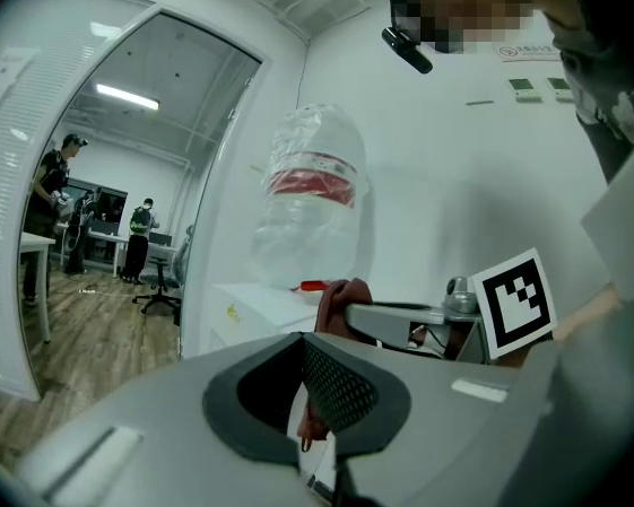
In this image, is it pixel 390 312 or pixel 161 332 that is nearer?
pixel 390 312

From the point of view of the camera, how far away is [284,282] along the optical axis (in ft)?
1.053

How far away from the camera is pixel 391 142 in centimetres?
44.9

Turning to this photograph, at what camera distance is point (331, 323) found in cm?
18.0

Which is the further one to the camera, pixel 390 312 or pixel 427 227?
pixel 427 227

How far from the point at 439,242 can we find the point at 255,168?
871 mm

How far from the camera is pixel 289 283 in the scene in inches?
12.52

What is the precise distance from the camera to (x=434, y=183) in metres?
0.365

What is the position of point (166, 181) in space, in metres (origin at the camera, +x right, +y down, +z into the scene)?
(-3.203, -1.579, 2.711)

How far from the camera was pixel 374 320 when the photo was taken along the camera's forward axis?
155 millimetres

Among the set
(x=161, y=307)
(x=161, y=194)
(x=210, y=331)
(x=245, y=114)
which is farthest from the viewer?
(x=161, y=194)

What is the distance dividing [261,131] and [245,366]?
108.9cm

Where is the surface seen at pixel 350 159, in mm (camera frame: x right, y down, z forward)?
(77, -206, 347)

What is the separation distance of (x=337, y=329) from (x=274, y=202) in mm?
253

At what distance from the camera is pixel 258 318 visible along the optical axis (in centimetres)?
24.0

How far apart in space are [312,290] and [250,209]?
25.98 inches

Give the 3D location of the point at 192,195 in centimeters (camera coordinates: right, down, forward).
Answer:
(-271.8, -128.6, 309.1)

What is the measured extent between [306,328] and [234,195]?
2.519 ft

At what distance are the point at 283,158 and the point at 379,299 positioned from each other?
402mm

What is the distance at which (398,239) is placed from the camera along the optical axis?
0.411m

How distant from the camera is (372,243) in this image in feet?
1.496

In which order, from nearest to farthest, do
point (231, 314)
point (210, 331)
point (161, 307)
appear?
point (231, 314) → point (210, 331) → point (161, 307)

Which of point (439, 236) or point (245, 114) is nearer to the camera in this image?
point (439, 236)
